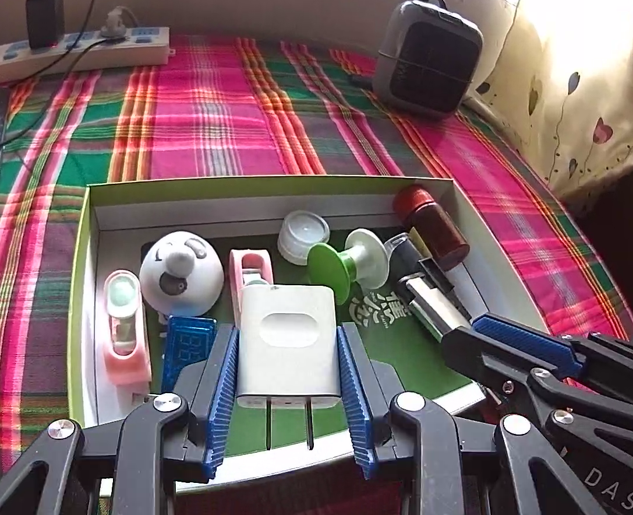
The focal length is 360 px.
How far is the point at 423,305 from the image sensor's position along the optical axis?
0.532 ft

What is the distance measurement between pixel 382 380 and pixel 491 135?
1.565 feet

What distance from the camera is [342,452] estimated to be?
14.4 centimetres

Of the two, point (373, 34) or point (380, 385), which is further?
point (373, 34)

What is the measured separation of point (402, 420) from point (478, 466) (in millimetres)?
23

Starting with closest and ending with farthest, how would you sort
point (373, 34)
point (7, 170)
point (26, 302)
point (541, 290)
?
point (26, 302) < point (7, 170) < point (541, 290) < point (373, 34)

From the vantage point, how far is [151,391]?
136 mm

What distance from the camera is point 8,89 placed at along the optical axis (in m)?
0.227

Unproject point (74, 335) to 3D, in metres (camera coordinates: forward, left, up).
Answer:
(0.111, 0.091, -0.031)

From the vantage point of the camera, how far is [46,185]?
0.600ft

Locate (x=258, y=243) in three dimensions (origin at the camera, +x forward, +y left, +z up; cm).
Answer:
(20.6, 3.3, 0.8)

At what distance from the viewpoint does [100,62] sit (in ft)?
0.957

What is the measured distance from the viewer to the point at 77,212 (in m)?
0.181

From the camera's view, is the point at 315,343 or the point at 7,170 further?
the point at 7,170

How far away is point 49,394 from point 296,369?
11.6cm

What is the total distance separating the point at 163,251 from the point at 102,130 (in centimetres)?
15.2

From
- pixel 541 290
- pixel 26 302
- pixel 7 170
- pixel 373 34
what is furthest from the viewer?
pixel 373 34

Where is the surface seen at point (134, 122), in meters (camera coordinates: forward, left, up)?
(0.242, 0.143, 0.106)

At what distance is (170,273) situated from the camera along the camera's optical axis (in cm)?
15.3

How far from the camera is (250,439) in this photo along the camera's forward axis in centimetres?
13.8

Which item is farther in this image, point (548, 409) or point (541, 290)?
point (541, 290)

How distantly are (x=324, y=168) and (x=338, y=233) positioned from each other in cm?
6.9

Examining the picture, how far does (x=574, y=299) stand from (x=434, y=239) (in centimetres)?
18.2
